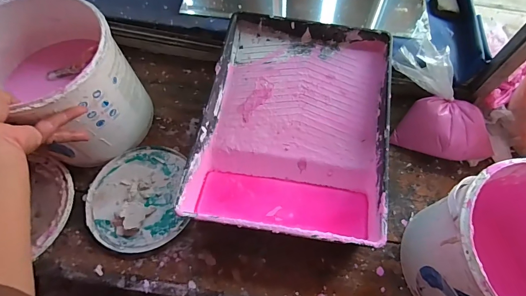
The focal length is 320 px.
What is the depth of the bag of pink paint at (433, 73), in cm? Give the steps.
Endpoints: (417, 20), (486, 159)
Actual size: about 25.3 cm
Size in pixels = sqrt((486 - 417)^2 + (159 - 20)^2) = 155 px
Distance from the camera = focal length * actual size / size in pixels = 320 * 25.3 / 155 = 52.2 cm
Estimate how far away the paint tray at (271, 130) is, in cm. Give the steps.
Endpoints: (286, 19), (287, 234)
Actual size: about 35.0 cm
Size in pixels = sqrt((287 - 286)^2 + (234 - 19)^2) = 215 px
Distance from the camera = focal length * actual size / size in pixels = 320 * 35.0 / 215 = 52.1 cm
